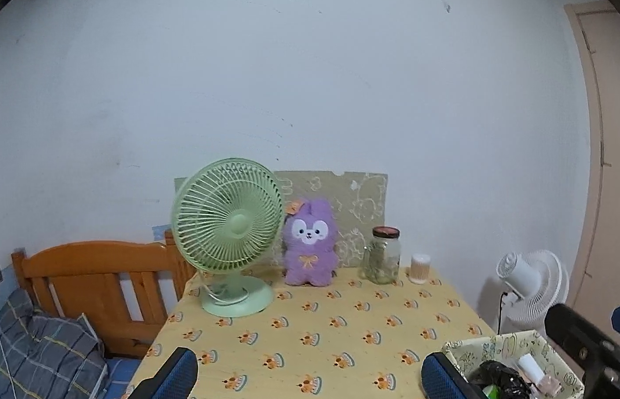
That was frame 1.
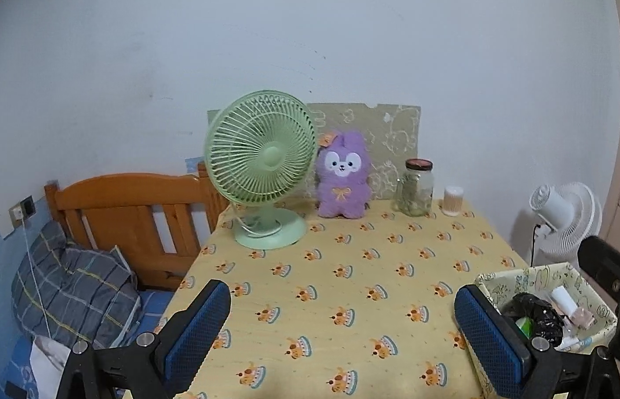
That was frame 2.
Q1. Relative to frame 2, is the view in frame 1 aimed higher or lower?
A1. higher

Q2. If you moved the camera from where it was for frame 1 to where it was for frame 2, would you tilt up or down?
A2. down

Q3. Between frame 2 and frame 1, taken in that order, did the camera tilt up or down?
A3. up

